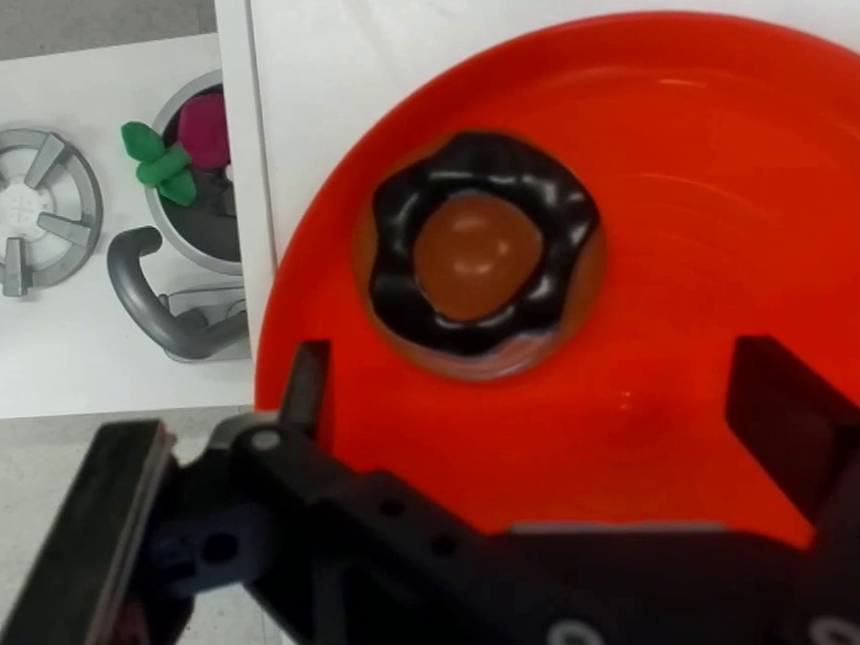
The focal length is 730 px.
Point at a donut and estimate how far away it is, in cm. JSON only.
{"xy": [478, 256], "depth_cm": 16.7}
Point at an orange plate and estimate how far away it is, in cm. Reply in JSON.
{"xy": [781, 248], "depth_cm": 17.8}
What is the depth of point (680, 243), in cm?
18.3
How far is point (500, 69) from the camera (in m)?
0.167
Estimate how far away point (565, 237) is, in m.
0.163
